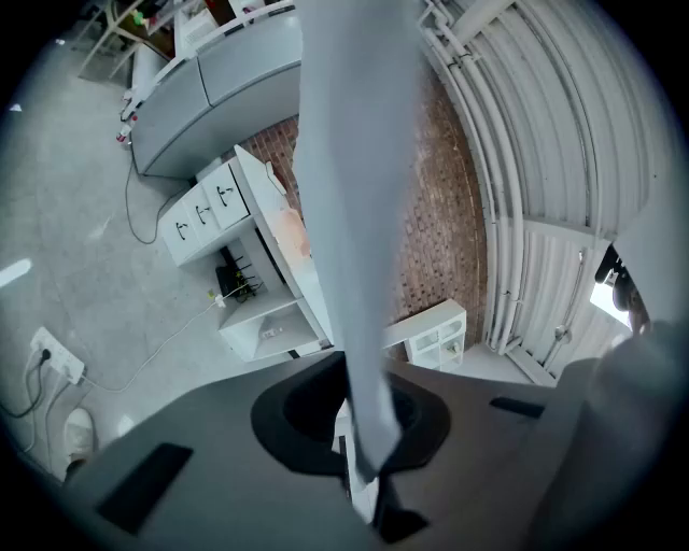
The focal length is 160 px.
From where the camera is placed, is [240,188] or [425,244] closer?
[240,188]

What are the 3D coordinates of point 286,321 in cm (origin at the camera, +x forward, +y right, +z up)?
(147.2, -54.7, -44.6)

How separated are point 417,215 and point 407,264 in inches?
20.42

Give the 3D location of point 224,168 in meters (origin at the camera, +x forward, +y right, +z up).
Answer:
(0.681, -0.657, 0.582)

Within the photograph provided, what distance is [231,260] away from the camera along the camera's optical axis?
140.7 centimetres

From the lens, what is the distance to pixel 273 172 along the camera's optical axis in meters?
1.048

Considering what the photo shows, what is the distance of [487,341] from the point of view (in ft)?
7.424

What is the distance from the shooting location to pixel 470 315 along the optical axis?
84.71 inches

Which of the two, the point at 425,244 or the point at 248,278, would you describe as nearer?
the point at 248,278

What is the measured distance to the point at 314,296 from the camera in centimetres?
113.2

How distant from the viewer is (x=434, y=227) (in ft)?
5.209

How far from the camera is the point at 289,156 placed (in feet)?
3.969

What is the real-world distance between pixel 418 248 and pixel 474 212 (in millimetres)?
883

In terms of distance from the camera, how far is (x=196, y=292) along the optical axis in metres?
0.986

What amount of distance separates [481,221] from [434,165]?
3.118ft

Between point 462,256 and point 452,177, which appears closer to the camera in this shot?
point 452,177

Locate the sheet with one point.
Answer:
[352,205]

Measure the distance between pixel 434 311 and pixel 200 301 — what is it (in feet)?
7.746
